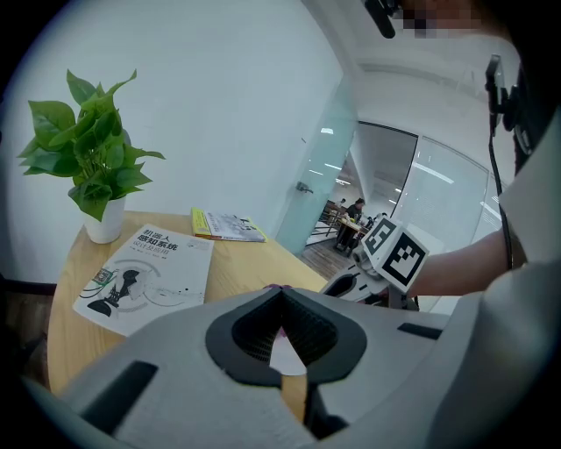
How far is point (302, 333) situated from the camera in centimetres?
7.4

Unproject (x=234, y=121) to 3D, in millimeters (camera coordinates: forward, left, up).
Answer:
(655, 276, 613)

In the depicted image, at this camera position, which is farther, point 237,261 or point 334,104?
point 334,104

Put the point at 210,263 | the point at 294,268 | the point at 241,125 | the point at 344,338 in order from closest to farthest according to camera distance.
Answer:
the point at 344,338 → the point at 210,263 → the point at 294,268 → the point at 241,125

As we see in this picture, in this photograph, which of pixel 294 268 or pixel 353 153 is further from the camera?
pixel 353 153

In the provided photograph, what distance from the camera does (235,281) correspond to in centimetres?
26.6

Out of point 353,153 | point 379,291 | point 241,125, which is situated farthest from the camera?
point 353,153

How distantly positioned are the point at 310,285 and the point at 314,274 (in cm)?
6.8

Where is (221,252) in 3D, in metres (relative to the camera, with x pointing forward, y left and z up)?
(0.335, 0.159, -0.078)

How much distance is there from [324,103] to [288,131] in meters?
0.621

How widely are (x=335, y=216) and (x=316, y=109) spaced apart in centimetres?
306.2

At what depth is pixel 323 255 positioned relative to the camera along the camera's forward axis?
284.6cm

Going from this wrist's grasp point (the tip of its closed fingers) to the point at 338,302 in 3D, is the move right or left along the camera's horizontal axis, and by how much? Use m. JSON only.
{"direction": "right", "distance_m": 0.030}

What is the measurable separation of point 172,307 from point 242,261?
20.7 centimetres

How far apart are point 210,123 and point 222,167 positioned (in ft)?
0.890

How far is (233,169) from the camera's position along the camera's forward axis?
0.809 meters

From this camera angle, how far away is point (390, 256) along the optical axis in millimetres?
128

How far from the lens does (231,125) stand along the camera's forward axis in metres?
0.659

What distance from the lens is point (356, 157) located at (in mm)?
2441

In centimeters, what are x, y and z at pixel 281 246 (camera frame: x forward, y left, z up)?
(53.1, -0.6, -9.6)

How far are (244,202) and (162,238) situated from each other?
75.7cm

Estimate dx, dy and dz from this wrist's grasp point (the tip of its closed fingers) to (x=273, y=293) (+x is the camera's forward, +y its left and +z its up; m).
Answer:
(-0.014, 0.013, -0.001)

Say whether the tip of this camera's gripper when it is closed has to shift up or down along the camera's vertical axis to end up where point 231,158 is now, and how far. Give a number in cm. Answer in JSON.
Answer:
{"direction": "up", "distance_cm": 46.8}

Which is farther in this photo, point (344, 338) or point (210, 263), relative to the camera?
point (210, 263)

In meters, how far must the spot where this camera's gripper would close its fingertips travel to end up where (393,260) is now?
0.126

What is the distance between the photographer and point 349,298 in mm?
162

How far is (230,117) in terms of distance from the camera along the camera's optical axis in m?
0.624
